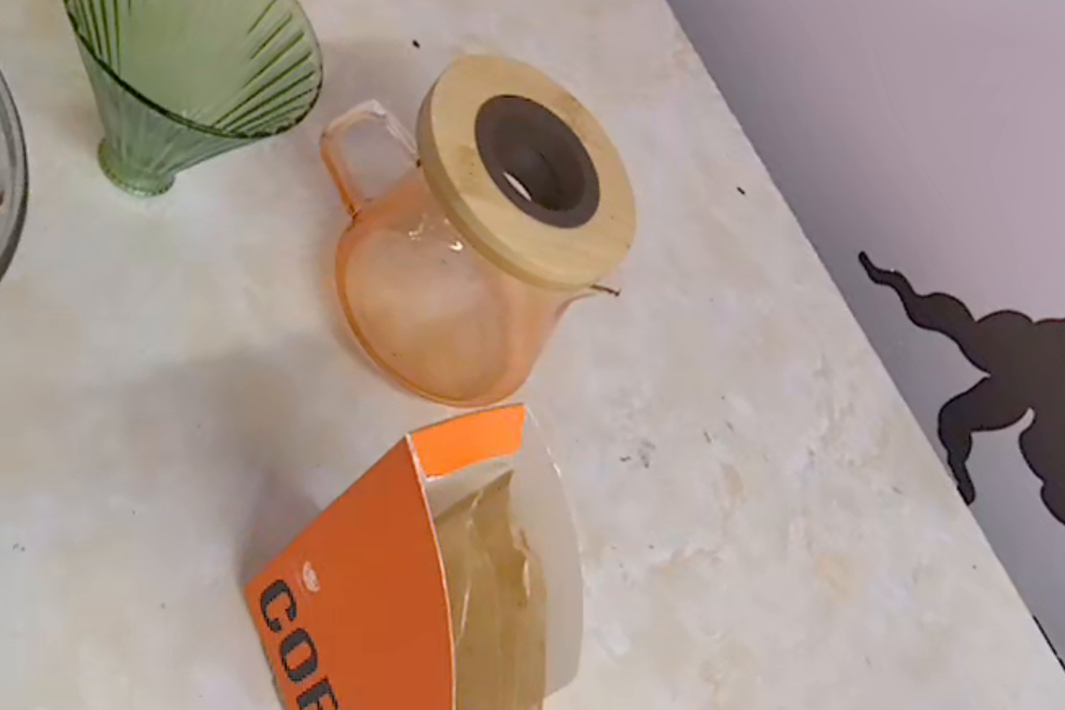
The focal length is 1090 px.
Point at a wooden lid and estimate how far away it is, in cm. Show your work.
Position in the image: (518, 158)
Opposite edges: (431, 87), (620, 259)
Span in pixels = sqrt((620 - 431)^2 + (259 - 87)^2) = 256 px
Actual span ≈ 9.8 cm
Distance = focal length * actual span / span in pixels = 1090 * 9.8 / 256 = 41.7 cm
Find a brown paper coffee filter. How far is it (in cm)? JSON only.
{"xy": [497, 578], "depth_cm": 34.4}
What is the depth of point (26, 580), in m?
0.358
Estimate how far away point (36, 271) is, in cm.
40.7
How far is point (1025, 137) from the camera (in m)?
0.705
